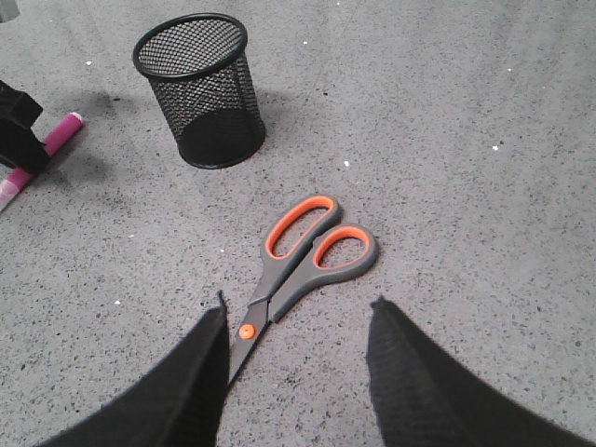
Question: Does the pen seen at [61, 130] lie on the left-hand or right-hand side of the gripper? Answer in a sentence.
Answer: I'm going with left.

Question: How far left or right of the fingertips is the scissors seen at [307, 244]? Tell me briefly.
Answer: About 0.7 centimeters right, I think.

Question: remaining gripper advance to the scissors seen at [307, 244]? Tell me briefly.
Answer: 19.8 centimeters or so.

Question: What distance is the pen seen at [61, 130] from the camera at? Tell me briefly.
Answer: Somewhere near 44.7 centimeters.

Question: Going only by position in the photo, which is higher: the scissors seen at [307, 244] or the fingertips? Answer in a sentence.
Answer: The scissors seen at [307, 244] is higher in the photo.

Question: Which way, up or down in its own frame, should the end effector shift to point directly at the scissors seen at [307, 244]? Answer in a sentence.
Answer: It's down in the gripper's frame.

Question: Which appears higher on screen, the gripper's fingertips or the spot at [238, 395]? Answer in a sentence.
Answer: In the image, the gripper's fingertips appear higher than the spot at [238, 395].

